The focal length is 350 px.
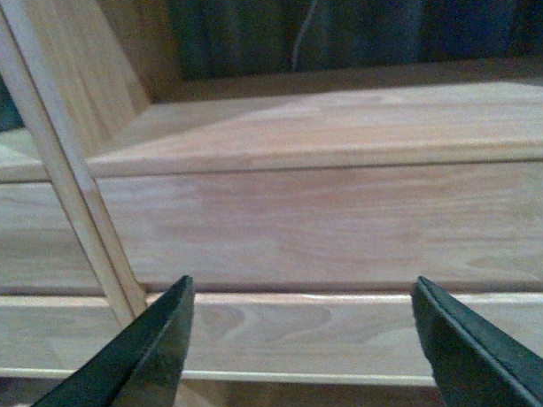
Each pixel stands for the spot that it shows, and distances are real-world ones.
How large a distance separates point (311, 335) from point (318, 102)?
0.277 m

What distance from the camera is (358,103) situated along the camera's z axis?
0.394 meters

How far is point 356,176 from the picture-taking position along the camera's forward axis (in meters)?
0.300

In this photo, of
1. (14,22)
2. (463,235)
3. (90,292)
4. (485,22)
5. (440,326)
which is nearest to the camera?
(440,326)

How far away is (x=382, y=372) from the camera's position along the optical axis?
1.446ft

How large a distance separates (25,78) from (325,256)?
0.978 feet

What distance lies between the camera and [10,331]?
45.6 centimetres

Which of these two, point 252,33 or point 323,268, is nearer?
point 323,268

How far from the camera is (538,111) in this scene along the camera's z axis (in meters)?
0.324

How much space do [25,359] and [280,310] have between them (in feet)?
1.263

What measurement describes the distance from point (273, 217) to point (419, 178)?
13.2 cm

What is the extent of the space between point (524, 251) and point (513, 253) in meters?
0.010

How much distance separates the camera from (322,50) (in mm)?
615

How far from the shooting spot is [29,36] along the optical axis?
0.260 m

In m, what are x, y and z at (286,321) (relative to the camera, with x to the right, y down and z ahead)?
(0.017, 0.137, 0.406)

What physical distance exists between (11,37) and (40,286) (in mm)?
282

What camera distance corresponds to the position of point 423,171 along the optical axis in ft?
0.959

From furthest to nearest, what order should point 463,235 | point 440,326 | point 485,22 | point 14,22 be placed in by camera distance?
point 485,22, point 463,235, point 14,22, point 440,326

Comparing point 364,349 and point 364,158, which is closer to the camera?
point 364,158

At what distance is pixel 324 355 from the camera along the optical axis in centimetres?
43.3

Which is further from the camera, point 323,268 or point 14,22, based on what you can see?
point 323,268

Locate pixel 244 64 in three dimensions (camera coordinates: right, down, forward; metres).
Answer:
(-0.049, -0.252, 0.639)

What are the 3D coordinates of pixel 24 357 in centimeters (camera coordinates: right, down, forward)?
(-34.7, 21.6, 48.7)
